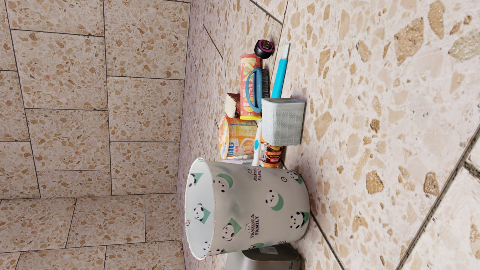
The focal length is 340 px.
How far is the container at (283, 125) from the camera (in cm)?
87.3
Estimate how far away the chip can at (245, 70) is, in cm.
114.4
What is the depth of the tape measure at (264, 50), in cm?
104.1
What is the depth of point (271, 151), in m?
0.934
